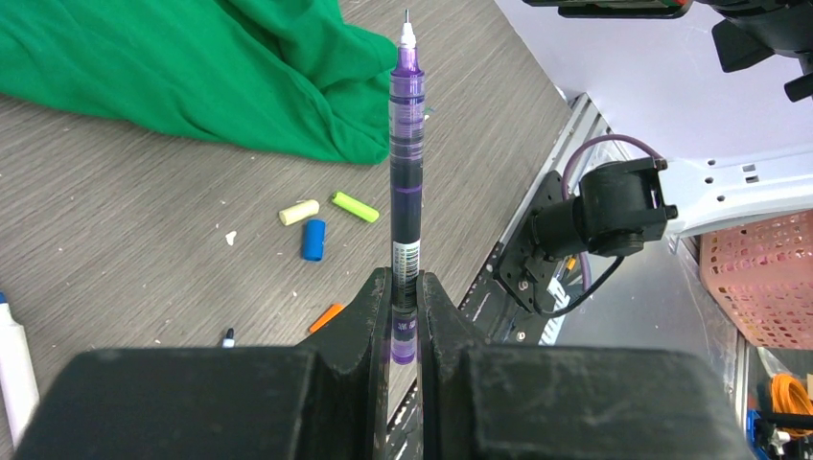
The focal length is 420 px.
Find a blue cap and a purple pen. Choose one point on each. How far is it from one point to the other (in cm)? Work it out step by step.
Blue cap: at (314, 227), depth: about 32.8 cm
Purple pen: at (407, 74), depth: about 10.5 cm
Gap in the image plane: about 8.1 cm
Depth gap = 32.8 - 10.5 = 22.3 cm
Straight-line distance = sqrt(gap in the image plane^2 + depth gap^2) = sqrt(8.1^2 + 22.3^2) = 23.7 cm
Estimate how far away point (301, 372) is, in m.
0.040
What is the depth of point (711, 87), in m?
0.574
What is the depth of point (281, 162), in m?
0.339
